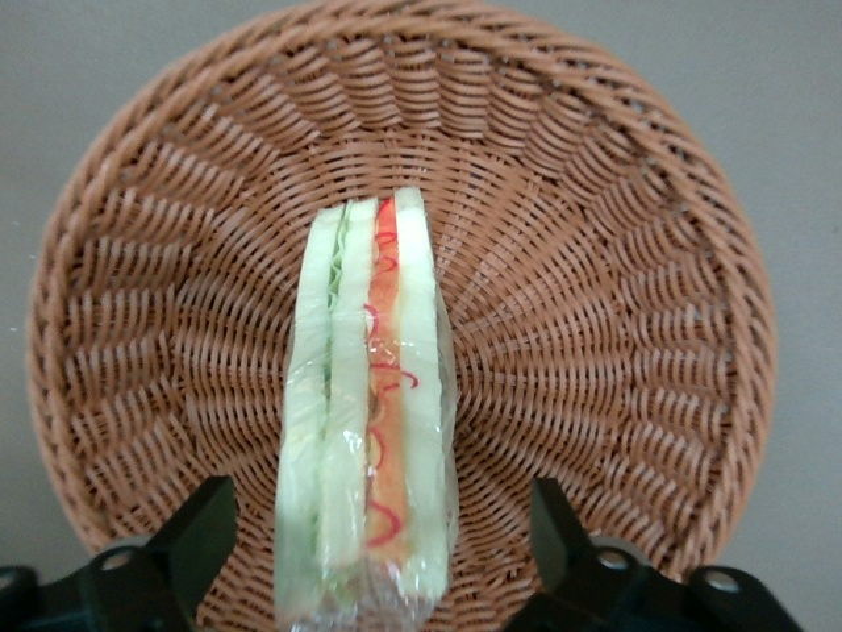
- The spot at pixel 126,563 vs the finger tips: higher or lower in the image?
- In the image, the spot at pixel 126,563 appears lower than the finger tips.
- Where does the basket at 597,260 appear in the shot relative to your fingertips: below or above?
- The basket at 597,260 appears above the fingertips in the shot.
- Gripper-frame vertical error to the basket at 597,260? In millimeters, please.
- For the arm to point straight at the basket at 597,260, its up/down shift in the tool frame is 69mm up.
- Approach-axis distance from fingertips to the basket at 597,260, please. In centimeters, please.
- The forward offset of the basket at 597,260 from the gripper's fingertips along the approach axis is 7.9cm.
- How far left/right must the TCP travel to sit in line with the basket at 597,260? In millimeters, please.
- The left/right gap between the gripper fingers and the basket at 597,260 measures 91mm right.
